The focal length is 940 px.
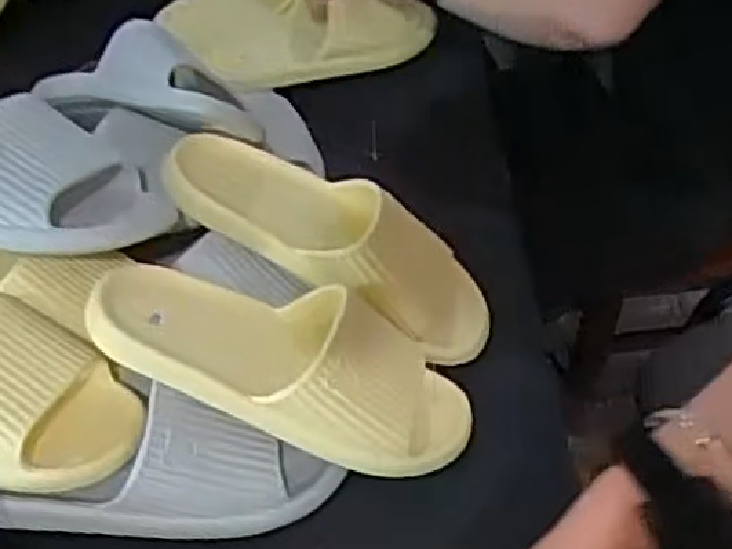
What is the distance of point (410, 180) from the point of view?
106.1 centimetres

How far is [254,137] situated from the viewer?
0.758 metres

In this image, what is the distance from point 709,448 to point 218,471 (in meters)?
0.316

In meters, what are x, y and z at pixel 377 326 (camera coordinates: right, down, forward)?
(0.008, 0.037, 0.668)

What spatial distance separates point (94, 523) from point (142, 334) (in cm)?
12.4

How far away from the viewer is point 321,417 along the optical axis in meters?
0.592

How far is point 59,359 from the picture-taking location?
24.42 inches

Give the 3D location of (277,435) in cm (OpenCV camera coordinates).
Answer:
(-5.7, 10.4, 60.1)

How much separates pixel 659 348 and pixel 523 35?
23.19 inches

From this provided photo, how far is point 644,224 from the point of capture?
4.153 feet

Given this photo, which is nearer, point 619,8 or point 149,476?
point 149,476

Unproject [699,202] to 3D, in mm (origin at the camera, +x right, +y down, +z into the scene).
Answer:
(470, -100, 1329)

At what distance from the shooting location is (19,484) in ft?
1.859

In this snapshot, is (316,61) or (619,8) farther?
(316,61)

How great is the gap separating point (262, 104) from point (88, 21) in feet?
1.451

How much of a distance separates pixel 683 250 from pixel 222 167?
795 mm

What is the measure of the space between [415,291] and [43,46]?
2.406 feet

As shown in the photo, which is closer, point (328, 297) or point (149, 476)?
point (149, 476)

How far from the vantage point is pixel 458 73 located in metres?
0.989

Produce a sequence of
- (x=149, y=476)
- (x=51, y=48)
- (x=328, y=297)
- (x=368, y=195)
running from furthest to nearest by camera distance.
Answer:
(x=51, y=48) > (x=368, y=195) > (x=328, y=297) > (x=149, y=476)

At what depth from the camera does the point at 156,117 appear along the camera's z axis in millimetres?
775

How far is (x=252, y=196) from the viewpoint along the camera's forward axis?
2.382ft

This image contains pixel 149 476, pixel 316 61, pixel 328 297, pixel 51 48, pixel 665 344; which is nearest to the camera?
pixel 149 476
